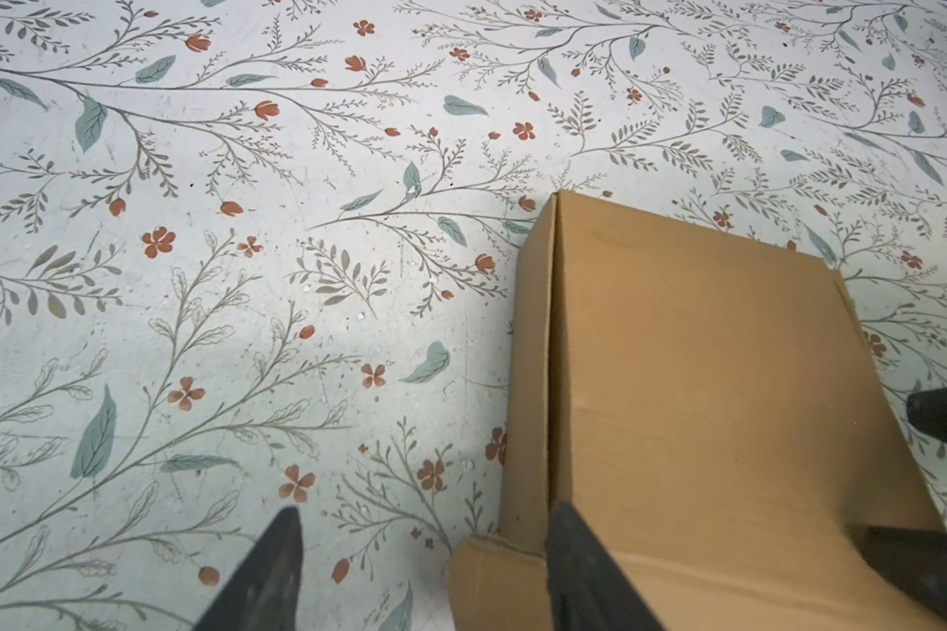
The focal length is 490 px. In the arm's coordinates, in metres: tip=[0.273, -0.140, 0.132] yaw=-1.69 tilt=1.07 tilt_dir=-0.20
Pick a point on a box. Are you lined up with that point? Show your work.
Box: pixel (704, 386)
Spot straight below the gripper: (373, 574)
Gap right in the image: about 0.121 m
Gap up in the image: about 0.056 m
Image right, in the arm's axes = (cos(yaw), sin(yaw)) = (cos(-1.69), sin(-1.69)) = (-0.119, -0.993)
Image up, in the arm's axes = (-sin(yaw), cos(yaw)) = (0.993, -0.119)
Move = gap right * image right + gap up * image up = 0.121 * (-0.119, -0.993) + 0.056 * (0.993, -0.119) = (0.041, -0.127) m
Goal = tip + move = (0.273, -0.140) + (0.041, -0.127) = (0.314, -0.267) m
Length of the move = sqrt(0.041^2 + (-0.127)^2) = 0.133 m
Lined up (within 0.02 m)? 0.133 >= 0.02, so no
